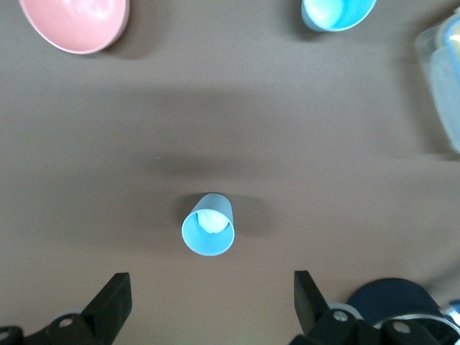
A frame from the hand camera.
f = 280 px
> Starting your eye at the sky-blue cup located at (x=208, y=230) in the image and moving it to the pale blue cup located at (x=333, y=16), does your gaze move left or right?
Right.
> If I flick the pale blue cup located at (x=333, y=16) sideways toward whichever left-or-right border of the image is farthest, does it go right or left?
Left.
